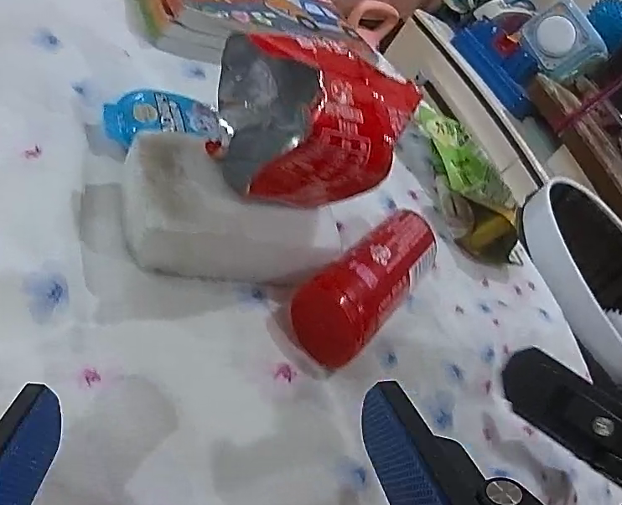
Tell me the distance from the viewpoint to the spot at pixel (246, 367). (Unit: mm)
Roughly 175 mm.
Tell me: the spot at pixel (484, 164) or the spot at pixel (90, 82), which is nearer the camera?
Closer: the spot at pixel (90, 82)
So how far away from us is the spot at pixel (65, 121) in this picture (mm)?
Looks like 194 mm.
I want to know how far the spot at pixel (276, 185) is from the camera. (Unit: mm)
Close to 172 mm.
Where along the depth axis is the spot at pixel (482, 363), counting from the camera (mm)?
The camera is 249 mm from the spot at pixel (482, 363).
